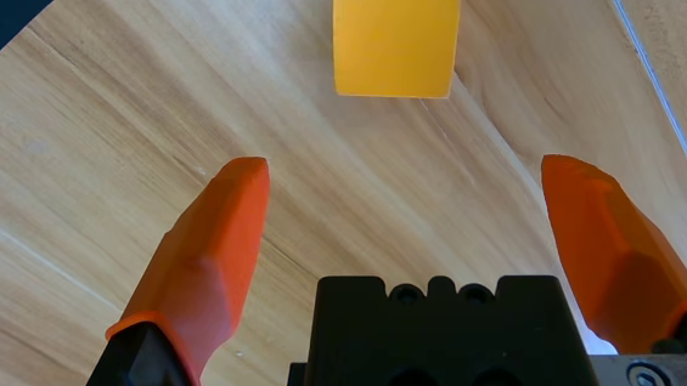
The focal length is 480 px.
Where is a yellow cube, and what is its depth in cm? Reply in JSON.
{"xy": [397, 26], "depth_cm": 14.5}
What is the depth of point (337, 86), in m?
0.154
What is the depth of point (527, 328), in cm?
7.3
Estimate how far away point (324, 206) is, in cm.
22.7
